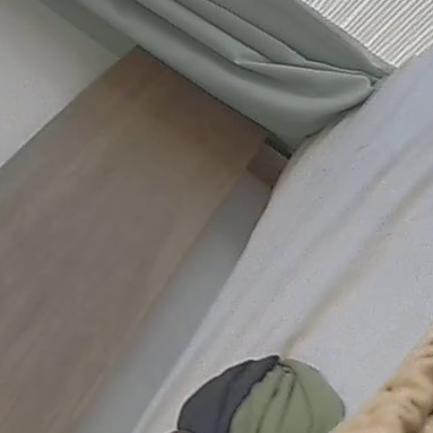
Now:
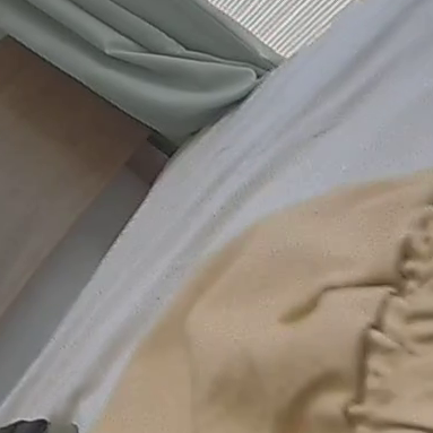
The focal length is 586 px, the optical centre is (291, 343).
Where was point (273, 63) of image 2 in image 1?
[385, 72]
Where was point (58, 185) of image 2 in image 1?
[194, 182]
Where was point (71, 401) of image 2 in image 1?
[287, 345]
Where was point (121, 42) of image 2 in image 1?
[248, 53]
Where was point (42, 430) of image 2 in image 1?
[276, 361]
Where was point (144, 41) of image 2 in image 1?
[268, 52]
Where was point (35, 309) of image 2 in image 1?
[182, 290]
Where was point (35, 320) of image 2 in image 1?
[183, 300]
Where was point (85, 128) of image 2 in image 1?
[211, 130]
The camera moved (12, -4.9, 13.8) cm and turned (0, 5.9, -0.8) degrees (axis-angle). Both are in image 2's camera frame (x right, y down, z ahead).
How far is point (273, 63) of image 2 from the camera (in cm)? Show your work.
Same point in image 1: (385, 72)
Lens distortion: too large to triangulate
Depth ~ 107.5 cm
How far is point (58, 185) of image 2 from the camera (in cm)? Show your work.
Same point in image 1: (194, 182)
Lens distortion: too large to triangulate
Depth ~ 107.7 cm
